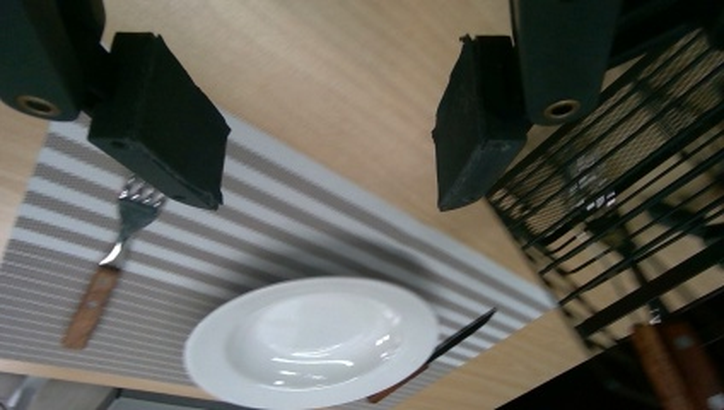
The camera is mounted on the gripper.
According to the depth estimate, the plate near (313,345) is 352mm from the camera.
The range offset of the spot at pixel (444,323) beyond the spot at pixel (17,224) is 159mm.
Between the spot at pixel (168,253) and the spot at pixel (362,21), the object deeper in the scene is the spot at pixel (168,253).
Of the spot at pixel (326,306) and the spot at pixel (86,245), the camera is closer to the spot at pixel (86,245).
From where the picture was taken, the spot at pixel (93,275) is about 256mm away.
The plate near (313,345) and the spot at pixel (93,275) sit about 190mm from each other.
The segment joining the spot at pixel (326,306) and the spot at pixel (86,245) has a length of 177mm.
